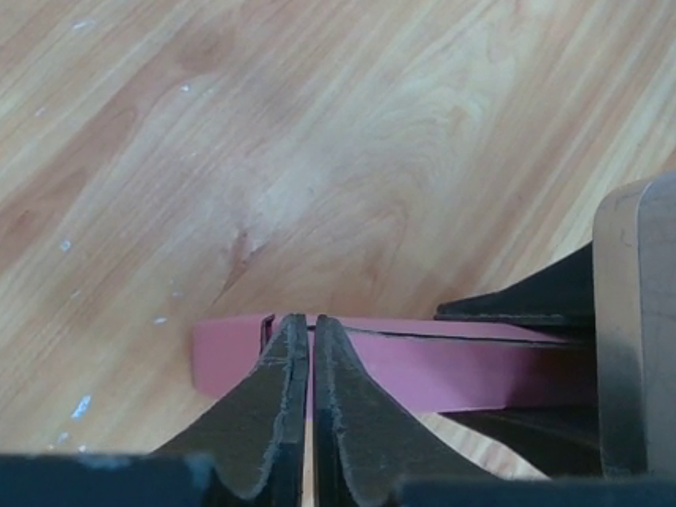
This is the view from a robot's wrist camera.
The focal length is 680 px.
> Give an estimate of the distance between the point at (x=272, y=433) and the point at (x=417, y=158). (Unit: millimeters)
Just about 208 millimeters.
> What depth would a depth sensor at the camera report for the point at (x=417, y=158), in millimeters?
It's roughly 278 millimeters from the lens.
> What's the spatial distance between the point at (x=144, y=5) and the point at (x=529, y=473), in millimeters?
It's about 242 millimeters.
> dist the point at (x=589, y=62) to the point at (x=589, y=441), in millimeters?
Just about 212 millimeters.
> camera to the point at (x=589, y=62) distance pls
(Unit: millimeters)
Estimated at 317 millimeters.
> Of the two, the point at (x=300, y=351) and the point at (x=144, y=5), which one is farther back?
It's the point at (x=144, y=5).
